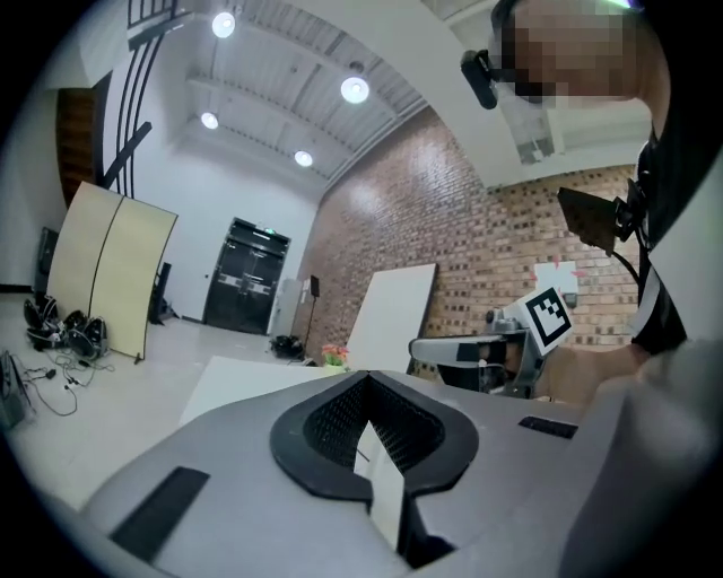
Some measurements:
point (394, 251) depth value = 2.14 m
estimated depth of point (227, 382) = 0.53 m
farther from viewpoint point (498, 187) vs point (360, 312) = point (360, 312)
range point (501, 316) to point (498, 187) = 1.78 m
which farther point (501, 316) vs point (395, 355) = point (395, 355)
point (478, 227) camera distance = 1.34 m
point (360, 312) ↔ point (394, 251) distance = 0.88 m
